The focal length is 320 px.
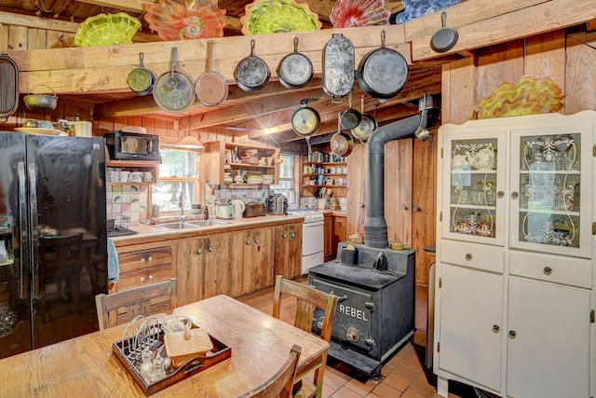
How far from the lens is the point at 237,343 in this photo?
4.59 ft

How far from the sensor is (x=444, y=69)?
2.29m

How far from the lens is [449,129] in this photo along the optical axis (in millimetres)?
2094

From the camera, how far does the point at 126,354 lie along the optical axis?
50.0 inches

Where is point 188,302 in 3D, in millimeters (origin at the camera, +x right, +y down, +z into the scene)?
(-1172, 1107, 3479)

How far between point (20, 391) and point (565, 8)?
9.11ft

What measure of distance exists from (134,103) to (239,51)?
165cm

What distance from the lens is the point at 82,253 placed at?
2.52 metres

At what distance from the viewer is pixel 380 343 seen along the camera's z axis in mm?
2400

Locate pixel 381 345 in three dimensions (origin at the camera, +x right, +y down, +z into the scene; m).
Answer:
(0.62, 1.09, 2.42)

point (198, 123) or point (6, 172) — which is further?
point (198, 123)

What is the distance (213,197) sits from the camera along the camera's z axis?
458cm

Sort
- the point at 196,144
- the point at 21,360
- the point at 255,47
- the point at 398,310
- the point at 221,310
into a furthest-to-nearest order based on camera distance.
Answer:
the point at 196,144
the point at 398,310
the point at 255,47
the point at 221,310
the point at 21,360

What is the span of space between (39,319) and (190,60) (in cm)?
214

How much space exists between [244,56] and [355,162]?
137 inches

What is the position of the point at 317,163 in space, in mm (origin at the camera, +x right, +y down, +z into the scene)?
(366, -678, 6223)

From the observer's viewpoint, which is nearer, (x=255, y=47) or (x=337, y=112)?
(x=255, y=47)

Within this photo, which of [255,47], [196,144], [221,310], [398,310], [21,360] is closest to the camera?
[21,360]

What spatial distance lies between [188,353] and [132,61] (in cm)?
201

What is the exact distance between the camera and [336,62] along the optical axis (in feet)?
6.54

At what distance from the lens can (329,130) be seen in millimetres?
4961

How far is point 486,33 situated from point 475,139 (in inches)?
23.3

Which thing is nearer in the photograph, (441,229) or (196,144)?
(441,229)
